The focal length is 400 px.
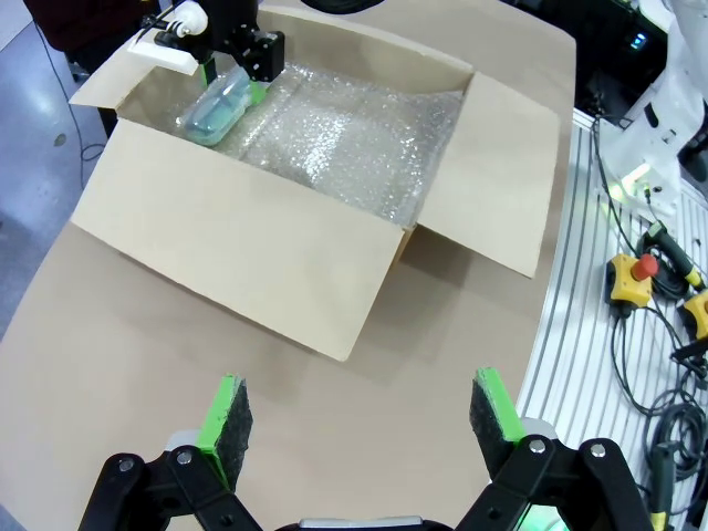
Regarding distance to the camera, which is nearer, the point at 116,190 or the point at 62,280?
the point at 116,190

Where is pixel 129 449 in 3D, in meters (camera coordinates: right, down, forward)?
(-0.233, 0.186, 0.344)

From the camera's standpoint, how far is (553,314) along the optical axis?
0.60 m

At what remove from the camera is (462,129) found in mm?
393

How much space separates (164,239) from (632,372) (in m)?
0.73

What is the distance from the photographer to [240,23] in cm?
36.7

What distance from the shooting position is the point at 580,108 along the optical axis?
69.11 inches

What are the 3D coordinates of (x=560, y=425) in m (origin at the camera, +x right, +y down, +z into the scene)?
(0.321, 0.239, 0.533)

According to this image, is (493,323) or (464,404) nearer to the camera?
(464,404)

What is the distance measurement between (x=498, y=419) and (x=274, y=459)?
31.5cm

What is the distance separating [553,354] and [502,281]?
226 millimetres

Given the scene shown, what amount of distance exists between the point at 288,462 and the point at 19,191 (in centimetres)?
190.5

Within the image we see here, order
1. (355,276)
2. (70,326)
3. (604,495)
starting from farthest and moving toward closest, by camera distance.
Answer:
(70,326) → (355,276) → (604,495)

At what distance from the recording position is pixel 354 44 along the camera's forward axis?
0.47m

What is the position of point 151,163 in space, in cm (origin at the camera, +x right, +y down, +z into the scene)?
(-20.8, -11.1, 36.5)

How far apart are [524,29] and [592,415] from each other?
74.8 centimetres

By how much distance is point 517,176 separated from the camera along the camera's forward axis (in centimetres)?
38.0

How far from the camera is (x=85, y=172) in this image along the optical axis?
144.5 cm

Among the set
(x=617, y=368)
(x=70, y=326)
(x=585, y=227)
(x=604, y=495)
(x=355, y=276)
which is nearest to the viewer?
(x=604, y=495)

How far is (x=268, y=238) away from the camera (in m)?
0.35

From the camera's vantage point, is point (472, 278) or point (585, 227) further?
point (585, 227)

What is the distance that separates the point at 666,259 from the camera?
0.64m

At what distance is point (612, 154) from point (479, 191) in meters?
0.58
